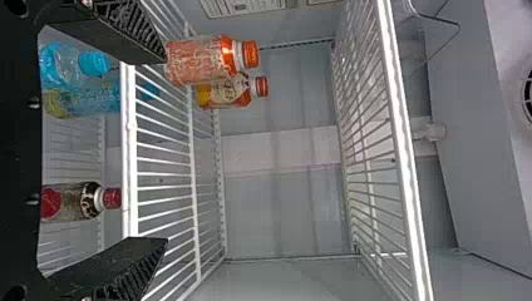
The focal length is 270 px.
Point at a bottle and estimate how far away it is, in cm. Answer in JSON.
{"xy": [73, 202], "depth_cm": 45.1}
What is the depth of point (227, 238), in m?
0.616
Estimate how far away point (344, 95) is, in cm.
57.5
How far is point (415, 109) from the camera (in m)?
0.593
